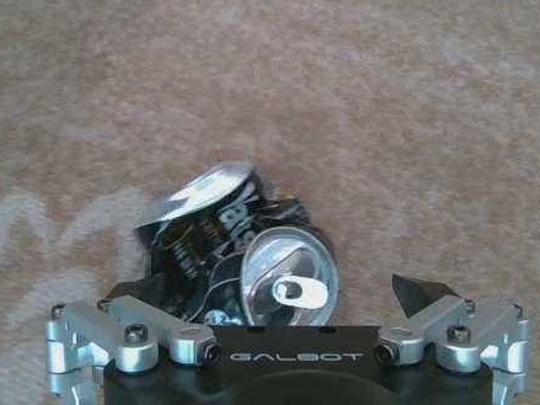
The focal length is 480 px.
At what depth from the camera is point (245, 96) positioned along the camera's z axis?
12.76 inches

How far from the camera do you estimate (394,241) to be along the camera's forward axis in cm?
28.0

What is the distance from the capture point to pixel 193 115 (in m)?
0.308

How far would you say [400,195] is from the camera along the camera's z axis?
0.300 m

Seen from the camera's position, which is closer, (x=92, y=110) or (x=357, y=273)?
(x=357, y=273)

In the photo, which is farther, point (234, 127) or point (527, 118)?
point (527, 118)

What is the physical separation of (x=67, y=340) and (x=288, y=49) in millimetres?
274

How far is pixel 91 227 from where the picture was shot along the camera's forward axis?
10.00 inches

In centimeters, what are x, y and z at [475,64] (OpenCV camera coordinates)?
(16.6, -11.2, 38.5)

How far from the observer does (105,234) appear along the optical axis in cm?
25.3

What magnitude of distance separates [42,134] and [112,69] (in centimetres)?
6.9

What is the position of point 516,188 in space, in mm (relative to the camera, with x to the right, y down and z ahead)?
(161, -9, 318)

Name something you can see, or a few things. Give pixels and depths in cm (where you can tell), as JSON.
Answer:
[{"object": "crushed black can", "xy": [233, 249]}, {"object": "patterned carpet", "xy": [362, 59], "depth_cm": 36.6}]

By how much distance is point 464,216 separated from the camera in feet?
0.979

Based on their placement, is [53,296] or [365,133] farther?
[365,133]

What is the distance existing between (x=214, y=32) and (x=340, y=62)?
97 mm

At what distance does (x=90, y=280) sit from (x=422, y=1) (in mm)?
366

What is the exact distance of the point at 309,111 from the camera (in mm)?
326
